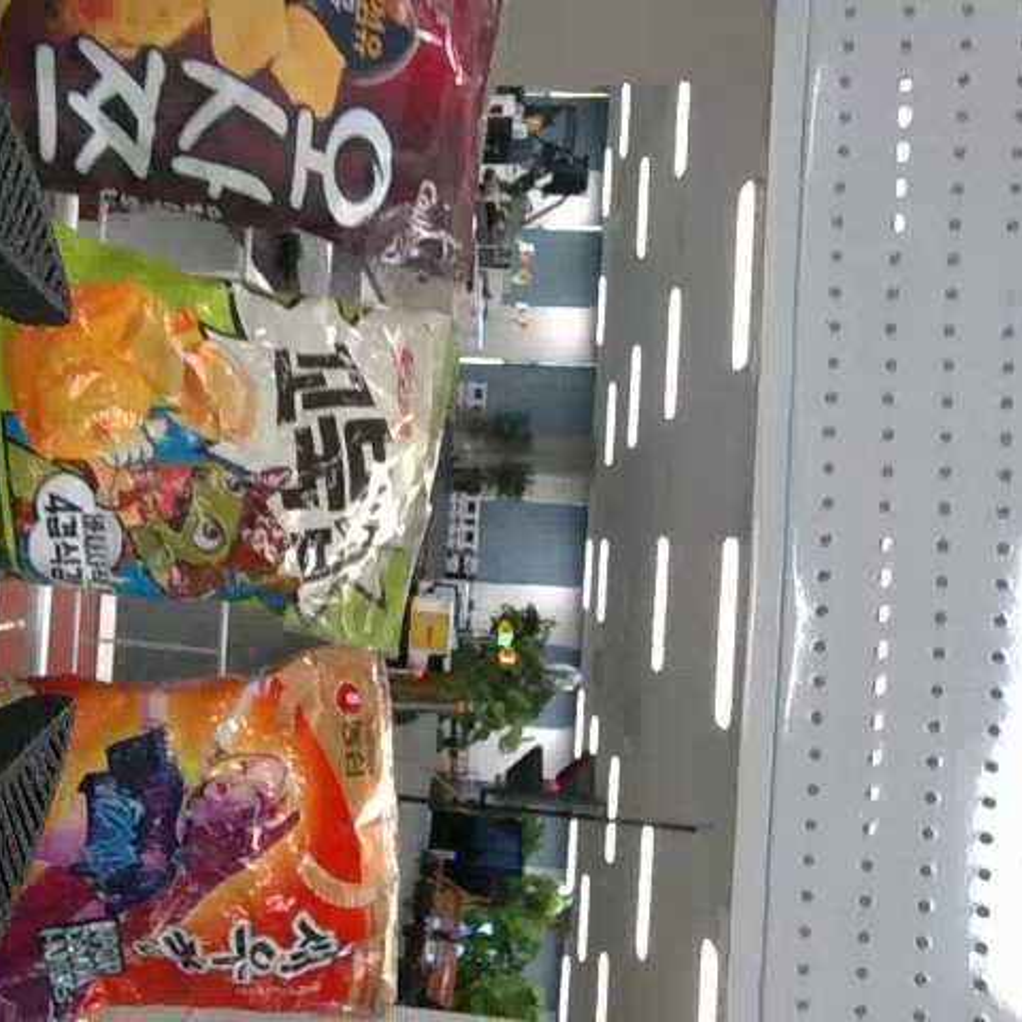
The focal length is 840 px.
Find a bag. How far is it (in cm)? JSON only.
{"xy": [207, 437], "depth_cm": 34.6}
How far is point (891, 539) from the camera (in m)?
0.375
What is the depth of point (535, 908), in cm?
803.2
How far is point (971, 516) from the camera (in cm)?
37.3
